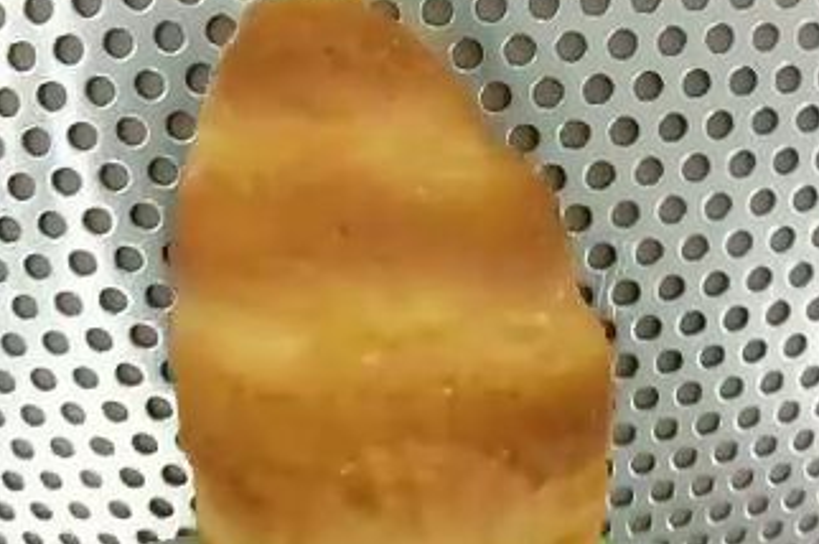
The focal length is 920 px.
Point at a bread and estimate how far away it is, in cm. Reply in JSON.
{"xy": [392, 357], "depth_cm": 9.1}
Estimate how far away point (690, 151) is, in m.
0.144
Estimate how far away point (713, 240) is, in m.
0.149
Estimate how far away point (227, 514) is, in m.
0.094
